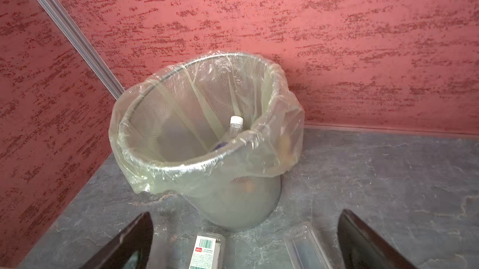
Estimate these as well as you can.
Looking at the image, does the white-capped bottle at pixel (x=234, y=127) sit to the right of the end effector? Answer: no
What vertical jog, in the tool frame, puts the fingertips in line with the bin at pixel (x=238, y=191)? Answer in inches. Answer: 6.7 down
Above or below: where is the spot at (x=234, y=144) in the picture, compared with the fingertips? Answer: above
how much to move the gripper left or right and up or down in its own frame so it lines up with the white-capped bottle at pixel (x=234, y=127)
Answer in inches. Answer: 0.6 to the left, then 6.6 down
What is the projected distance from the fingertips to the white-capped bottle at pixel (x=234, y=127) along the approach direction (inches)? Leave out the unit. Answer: 14.1
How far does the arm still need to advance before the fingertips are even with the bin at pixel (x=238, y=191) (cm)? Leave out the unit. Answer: 17.2
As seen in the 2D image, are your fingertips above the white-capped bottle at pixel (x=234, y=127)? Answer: no
